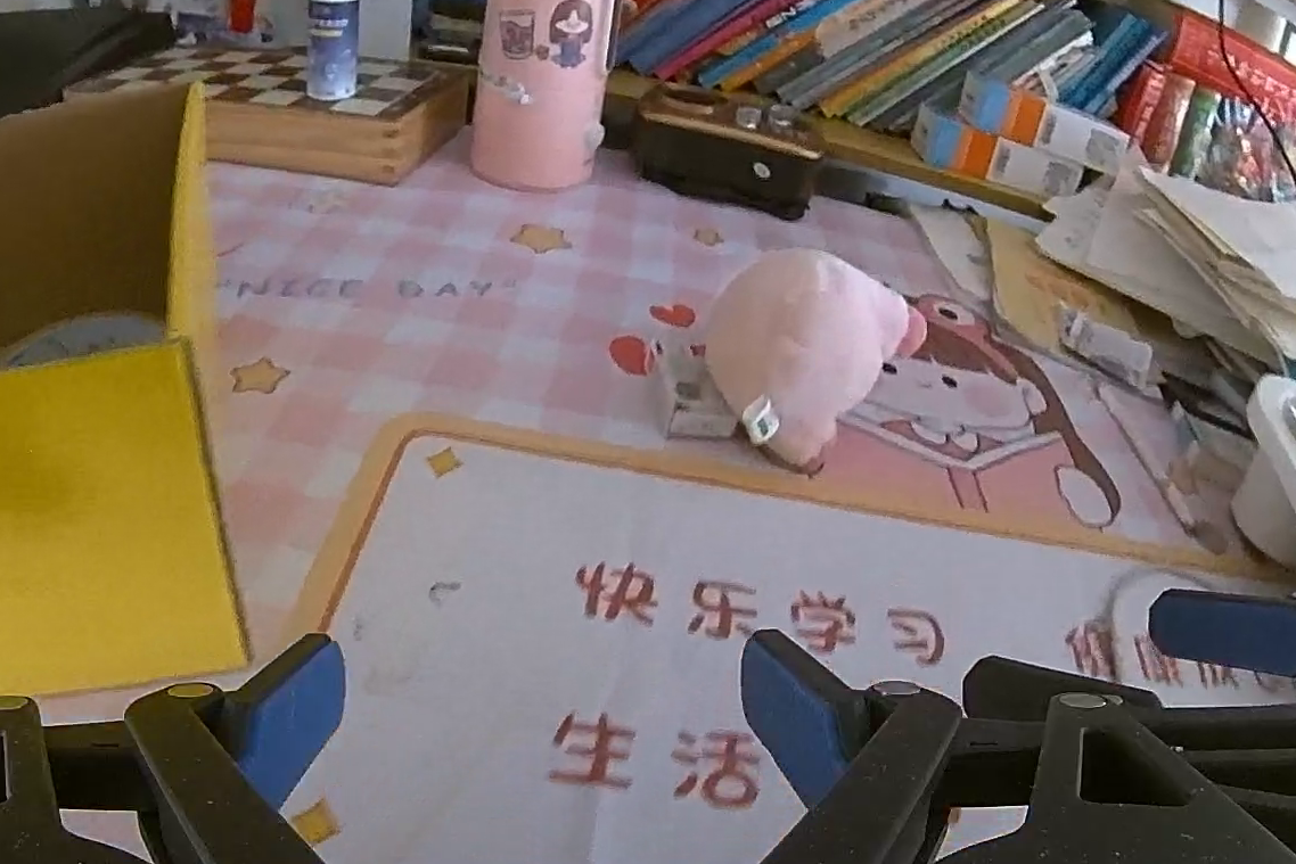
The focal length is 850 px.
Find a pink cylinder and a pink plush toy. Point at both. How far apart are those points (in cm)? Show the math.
Pink cylinder: pixel (543, 63), depth ≈ 49.1 cm
Pink plush toy: pixel (805, 347), depth ≈ 31.3 cm
Difference across the image ≈ 22.3 cm
Depth difference = 49.1 - 31.3 = 17.8 cm
Distance = sqrt(difference across the image^2 + depth difference^2) = sqrt(22.3^2 + 17.8^2) = 28.5 cm
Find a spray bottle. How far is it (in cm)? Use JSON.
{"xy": [329, 17], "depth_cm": 48.4}
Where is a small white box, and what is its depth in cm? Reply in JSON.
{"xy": [691, 398], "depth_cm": 36.5}
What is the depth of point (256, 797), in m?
0.073
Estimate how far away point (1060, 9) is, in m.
0.560
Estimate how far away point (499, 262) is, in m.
0.464
